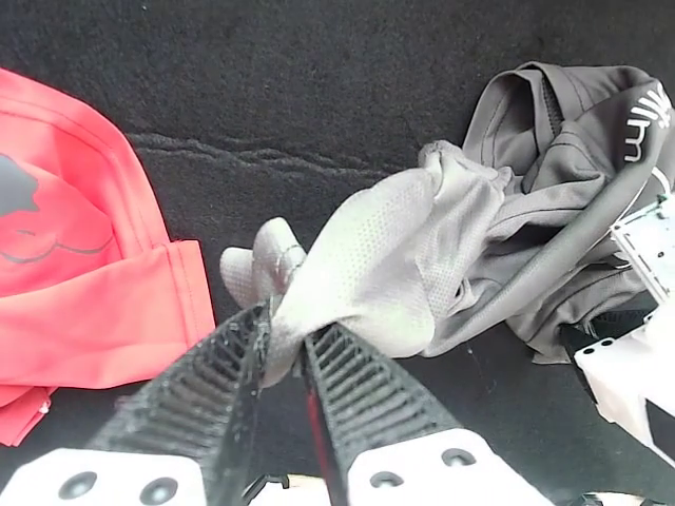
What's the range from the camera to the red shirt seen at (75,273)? about 248 millimeters
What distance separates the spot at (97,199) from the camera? about 262 millimeters
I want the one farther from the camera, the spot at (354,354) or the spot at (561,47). the spot at (561,47)
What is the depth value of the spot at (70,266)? about 245 millimeters
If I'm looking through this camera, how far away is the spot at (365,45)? about 289 millimeters
